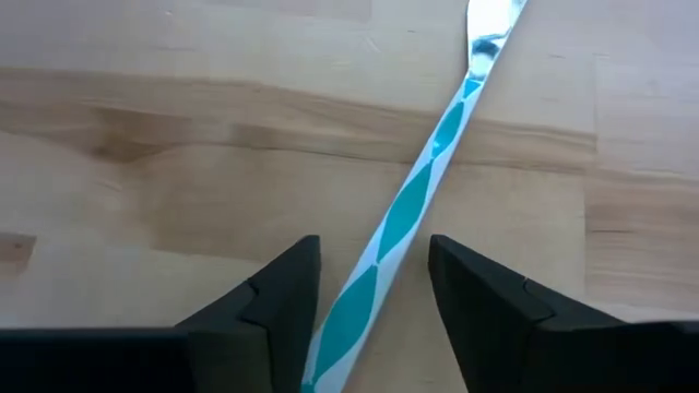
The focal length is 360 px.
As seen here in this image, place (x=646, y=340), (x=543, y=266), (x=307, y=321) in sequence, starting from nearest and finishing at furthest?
(x=646, y=340)
(x=307, y=321)
(x=543, y=266)

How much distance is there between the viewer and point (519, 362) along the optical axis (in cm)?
6.2

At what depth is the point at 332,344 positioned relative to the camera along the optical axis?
0.326 ft

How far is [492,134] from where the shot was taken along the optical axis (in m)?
0.118

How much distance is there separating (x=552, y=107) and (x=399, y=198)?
62 millimetres

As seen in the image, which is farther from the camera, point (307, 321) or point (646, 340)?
point (307, 321)

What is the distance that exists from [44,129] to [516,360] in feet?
0.482

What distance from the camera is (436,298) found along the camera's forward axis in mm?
100

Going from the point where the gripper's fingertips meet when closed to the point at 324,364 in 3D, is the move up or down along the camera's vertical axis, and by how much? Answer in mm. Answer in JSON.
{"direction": "down", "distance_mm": 29}

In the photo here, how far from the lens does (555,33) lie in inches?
4.94

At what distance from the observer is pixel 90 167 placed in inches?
4.40

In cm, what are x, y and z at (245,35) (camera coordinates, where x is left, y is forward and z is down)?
(3.5, 12.2, -5.5)

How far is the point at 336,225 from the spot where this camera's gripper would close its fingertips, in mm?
16

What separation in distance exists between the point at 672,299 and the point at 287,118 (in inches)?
5.26

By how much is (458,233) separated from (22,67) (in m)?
0.153

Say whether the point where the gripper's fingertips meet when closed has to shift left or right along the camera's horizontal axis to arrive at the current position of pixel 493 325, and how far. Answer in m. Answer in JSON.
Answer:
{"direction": "right", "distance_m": 0.018}

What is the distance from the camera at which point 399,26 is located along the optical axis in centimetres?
12.4

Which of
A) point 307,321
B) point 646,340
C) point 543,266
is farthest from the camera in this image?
point 543,266

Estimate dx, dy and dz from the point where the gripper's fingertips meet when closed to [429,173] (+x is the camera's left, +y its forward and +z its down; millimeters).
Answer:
(-16, 3, -25)

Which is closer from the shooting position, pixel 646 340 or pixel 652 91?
pixel 646 340

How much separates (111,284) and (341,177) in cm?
7.6

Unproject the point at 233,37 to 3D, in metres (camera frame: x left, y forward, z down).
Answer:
(0.039, 0.121, -0.054)

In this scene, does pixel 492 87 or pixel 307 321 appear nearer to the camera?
pixel 307 321

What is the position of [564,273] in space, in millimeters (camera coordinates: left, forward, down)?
(-68, 110, 25)

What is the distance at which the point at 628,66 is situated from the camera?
12.4 centimetres

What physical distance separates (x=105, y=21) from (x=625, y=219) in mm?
186

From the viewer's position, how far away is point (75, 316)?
0.103 metres
